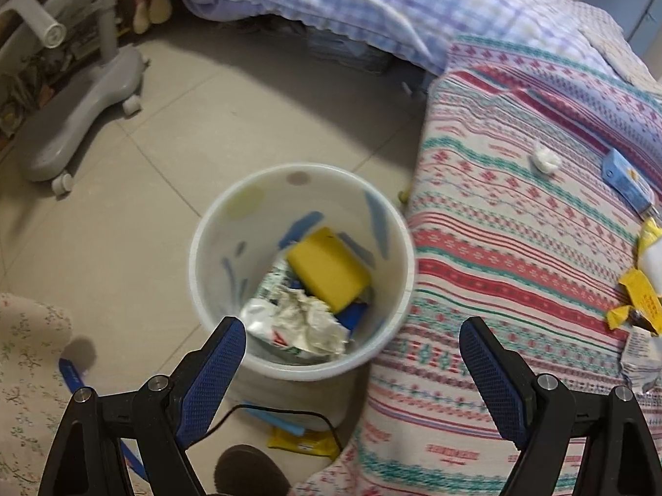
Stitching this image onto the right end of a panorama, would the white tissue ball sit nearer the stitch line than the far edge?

no

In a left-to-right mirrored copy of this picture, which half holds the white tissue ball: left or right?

left

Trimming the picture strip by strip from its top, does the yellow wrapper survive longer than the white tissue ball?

yes

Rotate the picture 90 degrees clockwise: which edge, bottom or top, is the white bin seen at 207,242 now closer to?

top

